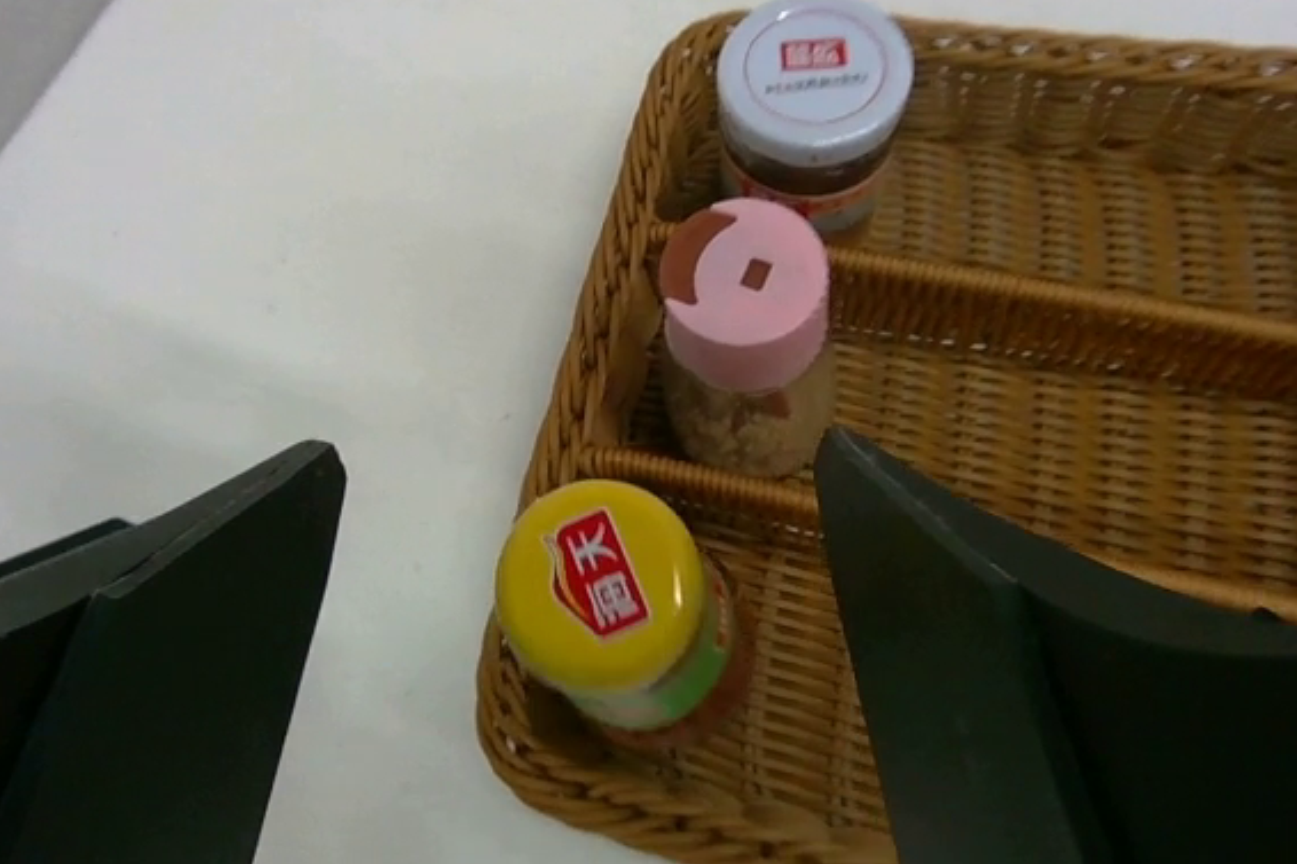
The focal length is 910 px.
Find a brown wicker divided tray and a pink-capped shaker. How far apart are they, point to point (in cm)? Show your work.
Brown wicker divided tray: pixel (1085, 308), depth ≈ 28.7 cm
Pink-capped shaker: pixel (743, 269), depth ≈ 25.1 cm
Offset across the image ≈ 11.5 cm
Depth offset = 28.7 - 25.1 = 3.6 cm
Straight-line distance = √(offset across the image² + depth offset²) = √(11.5² + 3.6²) = 12.1 cm
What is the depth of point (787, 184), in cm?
29.9
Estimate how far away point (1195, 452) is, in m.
0.312
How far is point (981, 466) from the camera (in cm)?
32.3
